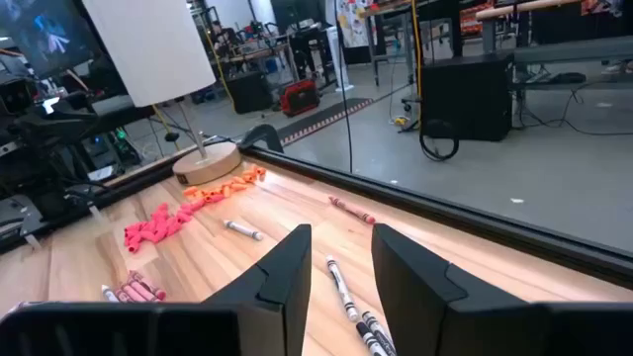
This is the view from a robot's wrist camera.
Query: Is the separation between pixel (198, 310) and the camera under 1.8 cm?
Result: nope
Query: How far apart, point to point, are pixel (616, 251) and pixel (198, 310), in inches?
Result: 13.3
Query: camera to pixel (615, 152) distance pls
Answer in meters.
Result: 1.812
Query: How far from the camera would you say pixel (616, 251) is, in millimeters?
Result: 253
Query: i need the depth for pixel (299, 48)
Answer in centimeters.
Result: 459.9
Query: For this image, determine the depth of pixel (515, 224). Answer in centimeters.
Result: 30.2
